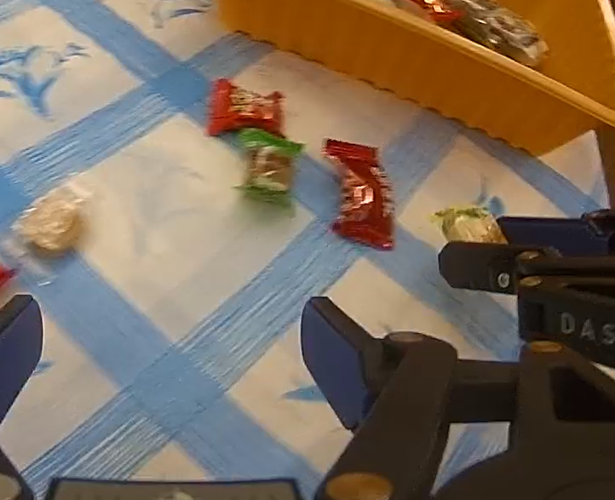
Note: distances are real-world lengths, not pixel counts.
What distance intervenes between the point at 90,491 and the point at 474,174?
0.308m

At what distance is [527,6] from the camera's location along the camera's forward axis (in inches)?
17.74

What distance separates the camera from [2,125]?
265 millimetres

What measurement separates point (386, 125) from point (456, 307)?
0.110 metres

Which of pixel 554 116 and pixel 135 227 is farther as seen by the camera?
pixel 554 116

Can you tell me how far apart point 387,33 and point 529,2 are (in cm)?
20.9

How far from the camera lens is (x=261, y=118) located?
0.296 meters

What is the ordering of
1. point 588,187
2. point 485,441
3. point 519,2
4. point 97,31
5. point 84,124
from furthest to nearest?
point 519,2 → point 588,187 → point 97,31 → point 84,124 → point 485,441

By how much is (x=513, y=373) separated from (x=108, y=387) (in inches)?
6.42

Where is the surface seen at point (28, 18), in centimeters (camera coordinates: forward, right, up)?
(30.9, -15.2, 12.7)

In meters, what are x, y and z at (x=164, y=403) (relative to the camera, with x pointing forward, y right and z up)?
(0.223, -0.050, -0.057)

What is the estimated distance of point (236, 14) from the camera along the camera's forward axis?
1.099 feet

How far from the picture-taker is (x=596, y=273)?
0.189 metres

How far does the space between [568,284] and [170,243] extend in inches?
6.22

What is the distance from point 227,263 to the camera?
0.864 ft

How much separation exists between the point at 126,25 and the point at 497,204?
227 millimetres

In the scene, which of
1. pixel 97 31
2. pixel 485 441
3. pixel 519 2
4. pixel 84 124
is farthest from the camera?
pixel 519 2

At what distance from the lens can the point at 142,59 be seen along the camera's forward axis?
315 millimetres

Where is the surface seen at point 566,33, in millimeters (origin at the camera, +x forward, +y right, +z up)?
(412, 193, 145)

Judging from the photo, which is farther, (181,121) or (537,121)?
(537,121)

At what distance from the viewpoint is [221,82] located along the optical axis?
11.99 inches

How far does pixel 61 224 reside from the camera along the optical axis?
0.236 meters

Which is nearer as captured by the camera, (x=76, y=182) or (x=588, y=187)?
(x=76, y=182)
